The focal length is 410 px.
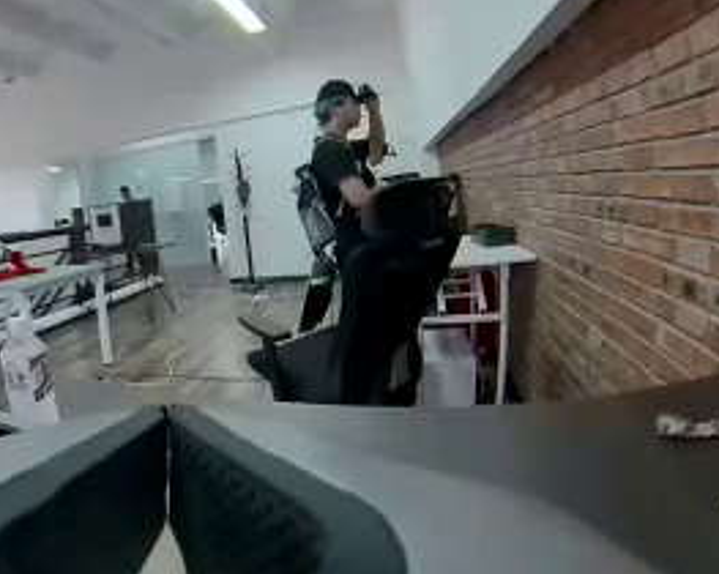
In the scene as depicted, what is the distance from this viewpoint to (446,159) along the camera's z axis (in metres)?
3.817

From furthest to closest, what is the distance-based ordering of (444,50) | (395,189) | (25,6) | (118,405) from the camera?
(25,6) > (444,50) > (395,189) > (118,405)

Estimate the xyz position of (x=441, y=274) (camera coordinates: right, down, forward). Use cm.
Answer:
(26.9, -3.7, 146.2)

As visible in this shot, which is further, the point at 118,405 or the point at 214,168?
the point at 214,168

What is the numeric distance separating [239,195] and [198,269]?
113.9 cm

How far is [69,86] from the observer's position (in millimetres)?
4267

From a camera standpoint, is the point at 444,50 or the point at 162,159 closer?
the point at 444,50

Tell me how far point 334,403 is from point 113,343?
259.3 cm

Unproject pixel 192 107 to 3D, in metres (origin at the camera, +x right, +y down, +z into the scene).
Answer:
(-1.967, -2.256, 4.581)

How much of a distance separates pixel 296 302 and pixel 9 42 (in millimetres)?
4800

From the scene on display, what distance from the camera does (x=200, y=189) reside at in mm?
4901

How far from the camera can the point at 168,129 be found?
4591 mm

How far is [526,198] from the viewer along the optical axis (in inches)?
71.43

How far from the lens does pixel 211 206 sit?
4954 millimetres

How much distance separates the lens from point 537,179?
5.370ft

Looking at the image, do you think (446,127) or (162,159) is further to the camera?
(162,159)

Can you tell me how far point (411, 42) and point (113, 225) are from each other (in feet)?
11.222

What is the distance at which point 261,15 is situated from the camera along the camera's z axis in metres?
3.500

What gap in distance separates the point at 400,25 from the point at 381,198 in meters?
3.976

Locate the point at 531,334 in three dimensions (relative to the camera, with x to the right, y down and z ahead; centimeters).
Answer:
(73.9, 21.1, 191.0)

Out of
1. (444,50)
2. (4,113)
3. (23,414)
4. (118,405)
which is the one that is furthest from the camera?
(4,113)

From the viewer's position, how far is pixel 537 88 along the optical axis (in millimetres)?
1431

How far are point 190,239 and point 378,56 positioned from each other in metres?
3.244
